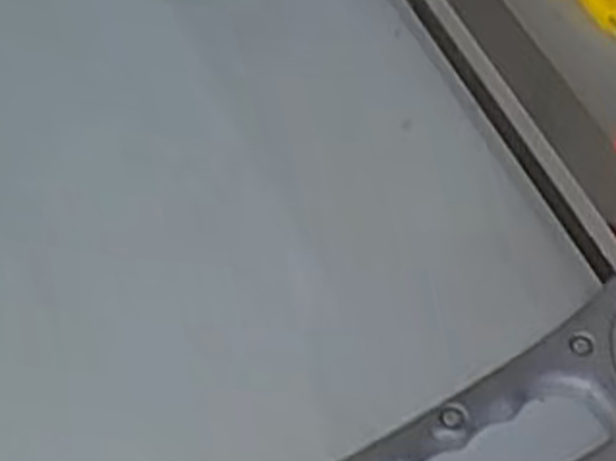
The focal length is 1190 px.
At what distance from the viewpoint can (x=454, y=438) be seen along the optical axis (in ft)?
1.496

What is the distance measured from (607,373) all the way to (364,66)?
0.764 feet

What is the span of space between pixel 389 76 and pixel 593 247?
6.46 inches

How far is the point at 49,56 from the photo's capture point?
651 mm

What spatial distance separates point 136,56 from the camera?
0.658 meters

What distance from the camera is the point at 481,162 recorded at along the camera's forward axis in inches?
23.38

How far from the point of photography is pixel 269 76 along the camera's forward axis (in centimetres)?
64.5

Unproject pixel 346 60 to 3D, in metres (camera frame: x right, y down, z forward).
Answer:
(0.021, -0.089, 0.635)

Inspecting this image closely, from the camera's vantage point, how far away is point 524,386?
18.39 inches

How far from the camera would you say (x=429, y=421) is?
0.457 meters

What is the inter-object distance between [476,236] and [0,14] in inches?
10.87

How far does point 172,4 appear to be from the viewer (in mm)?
665

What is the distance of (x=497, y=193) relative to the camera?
59.4 centimetres

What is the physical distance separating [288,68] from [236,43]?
0.111ft

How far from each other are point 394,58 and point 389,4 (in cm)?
3.0

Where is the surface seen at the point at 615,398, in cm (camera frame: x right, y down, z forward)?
(12.2, 6.6, 46.0)

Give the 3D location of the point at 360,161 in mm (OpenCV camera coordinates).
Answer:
(27, -36, 620)
